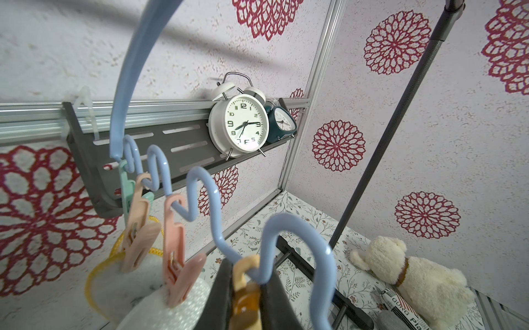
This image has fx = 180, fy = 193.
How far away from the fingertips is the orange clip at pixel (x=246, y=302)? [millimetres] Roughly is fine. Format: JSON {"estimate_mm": 25}
